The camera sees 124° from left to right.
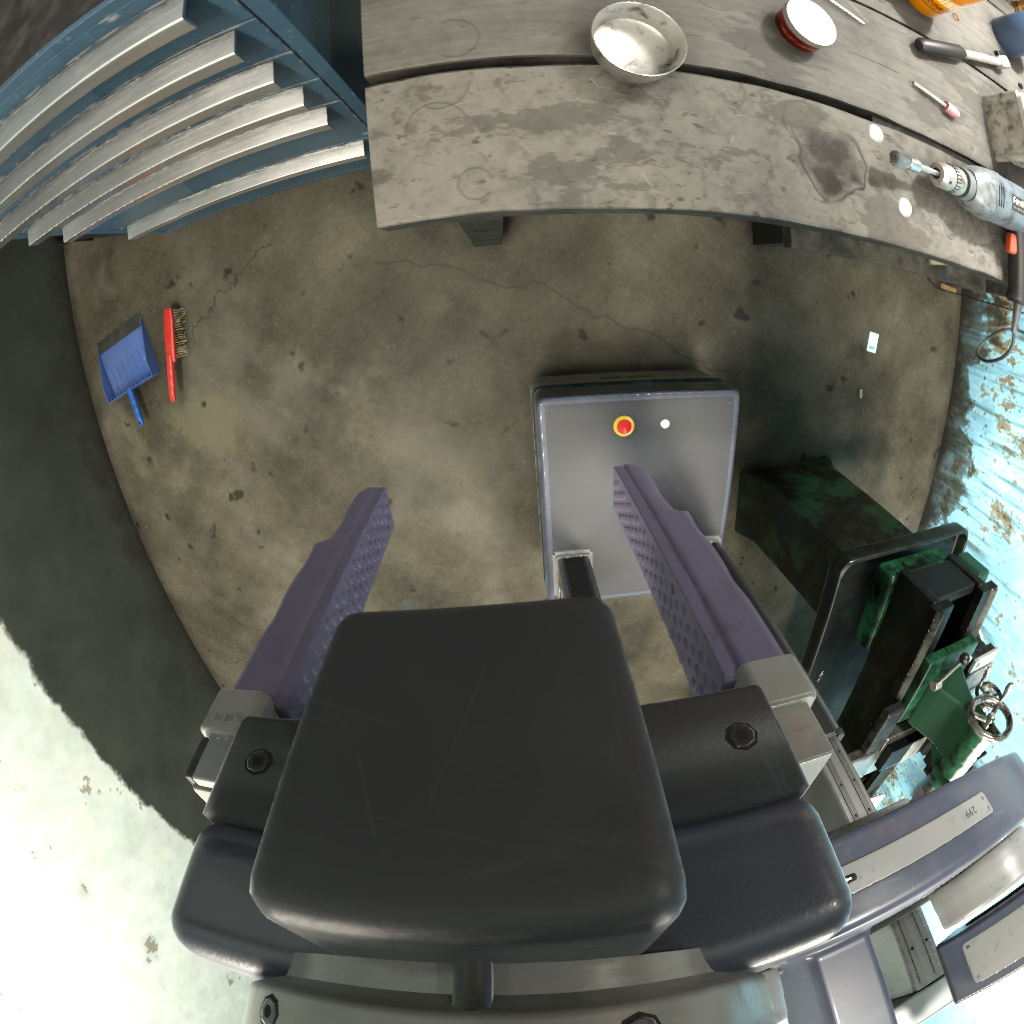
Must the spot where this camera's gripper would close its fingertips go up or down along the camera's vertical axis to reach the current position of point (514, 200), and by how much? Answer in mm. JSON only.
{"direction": "up", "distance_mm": 272}

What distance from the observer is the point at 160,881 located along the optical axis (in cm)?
102.5

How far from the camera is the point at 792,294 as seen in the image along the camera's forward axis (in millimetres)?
1098

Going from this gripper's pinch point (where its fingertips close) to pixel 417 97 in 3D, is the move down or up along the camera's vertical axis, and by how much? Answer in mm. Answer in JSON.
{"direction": "up", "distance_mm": 369}

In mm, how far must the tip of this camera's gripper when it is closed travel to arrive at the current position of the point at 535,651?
127

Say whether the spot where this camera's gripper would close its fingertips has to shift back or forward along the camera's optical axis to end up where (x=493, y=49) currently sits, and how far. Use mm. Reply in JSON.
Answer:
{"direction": "forward", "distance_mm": 114}

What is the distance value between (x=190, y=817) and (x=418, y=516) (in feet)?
5.343

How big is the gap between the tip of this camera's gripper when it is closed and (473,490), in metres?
1.209

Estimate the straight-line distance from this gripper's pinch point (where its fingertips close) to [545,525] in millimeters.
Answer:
972

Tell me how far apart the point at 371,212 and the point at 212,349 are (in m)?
0.609

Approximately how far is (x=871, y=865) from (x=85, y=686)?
6.180ft

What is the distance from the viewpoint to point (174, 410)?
1.210 meters

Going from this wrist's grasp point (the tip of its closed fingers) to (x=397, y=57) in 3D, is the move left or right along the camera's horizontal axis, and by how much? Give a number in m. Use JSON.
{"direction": "left", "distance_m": 0.101}

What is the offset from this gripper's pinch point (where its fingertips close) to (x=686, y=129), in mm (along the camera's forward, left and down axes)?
(151, -168, -353)

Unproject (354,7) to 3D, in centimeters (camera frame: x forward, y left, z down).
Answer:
(38.3, 23.6, -75.4)

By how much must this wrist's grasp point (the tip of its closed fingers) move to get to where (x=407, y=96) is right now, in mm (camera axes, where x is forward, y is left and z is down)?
(135, 91, -371)

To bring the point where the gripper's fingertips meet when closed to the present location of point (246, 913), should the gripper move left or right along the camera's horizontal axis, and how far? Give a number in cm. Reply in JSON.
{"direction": "left", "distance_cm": 2.6}

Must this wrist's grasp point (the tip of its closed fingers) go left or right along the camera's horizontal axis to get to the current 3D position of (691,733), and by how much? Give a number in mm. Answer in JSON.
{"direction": "right", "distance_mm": 28}

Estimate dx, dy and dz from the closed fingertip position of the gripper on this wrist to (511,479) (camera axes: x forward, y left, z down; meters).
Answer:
(1.189, -0.003, -0.088)

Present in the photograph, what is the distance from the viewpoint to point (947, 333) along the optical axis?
110.7 centimetres
